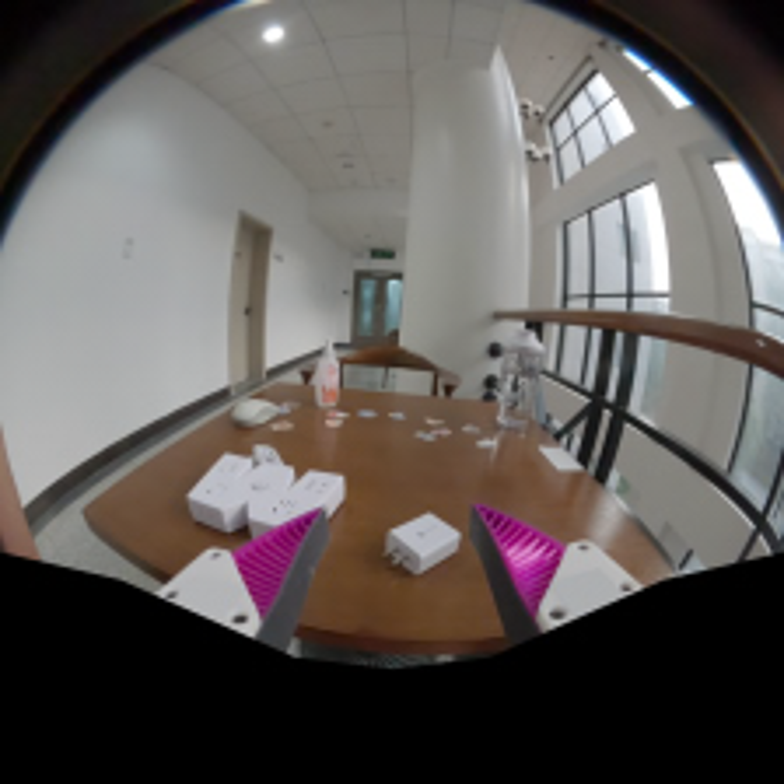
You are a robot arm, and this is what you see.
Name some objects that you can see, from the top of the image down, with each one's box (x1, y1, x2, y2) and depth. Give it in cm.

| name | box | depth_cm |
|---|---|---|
| clear plastic bottle | [497, 326, 546, 430] | 53.4 |
| white glue bottle | [315, 340, 340, 410] | 62.9 |
| brown wooden chair | [301, 346, 462, 399] | 132.4 |
| white computer mouse | [231, 399, 280, 427] | 50.9 |
| white power adapter | [252, 444, 284, 466] | 35.2 |
| small white paper piece | [539, 448, 584, 472] | 46.6 |
| white power adapter | [186, 455, 252, 532] | 23.7 |
| white power adapter | [248, 469, 346, 539] | 28.5 |
| white power adapter | [385, 514, 462, 574] | 23.2 |

